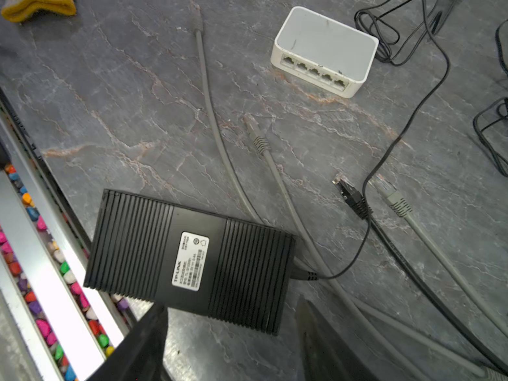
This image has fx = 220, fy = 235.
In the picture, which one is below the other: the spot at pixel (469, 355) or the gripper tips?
the spot at pixel (469, 355)

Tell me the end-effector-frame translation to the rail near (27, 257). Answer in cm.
left 17.0, down 4.5 and forward 8.1

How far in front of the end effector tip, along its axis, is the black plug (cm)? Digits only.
11.6

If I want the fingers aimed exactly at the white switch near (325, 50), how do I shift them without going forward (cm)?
right 10.4 and up 10.4

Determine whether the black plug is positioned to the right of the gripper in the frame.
yes

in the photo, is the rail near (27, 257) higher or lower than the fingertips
higher

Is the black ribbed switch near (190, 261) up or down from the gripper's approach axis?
down

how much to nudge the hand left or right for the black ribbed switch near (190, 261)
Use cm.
left 2.9

